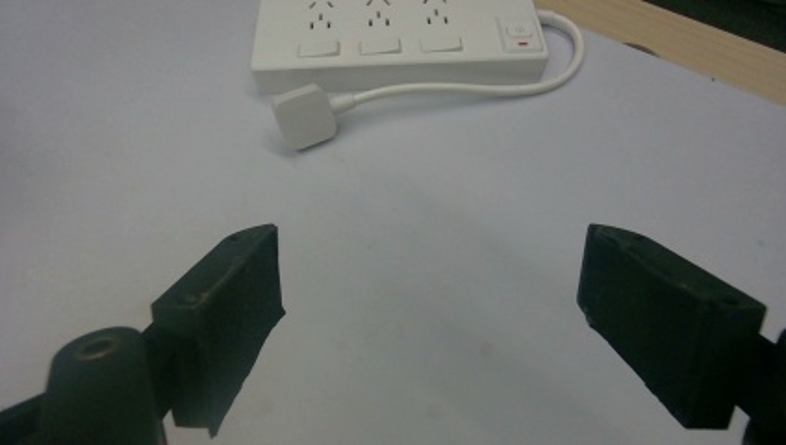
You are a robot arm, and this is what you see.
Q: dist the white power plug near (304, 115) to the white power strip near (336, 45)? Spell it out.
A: seven centimetres
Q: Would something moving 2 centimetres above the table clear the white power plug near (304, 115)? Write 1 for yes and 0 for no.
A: 0
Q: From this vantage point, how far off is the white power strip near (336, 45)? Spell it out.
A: twenty-nine centimetres
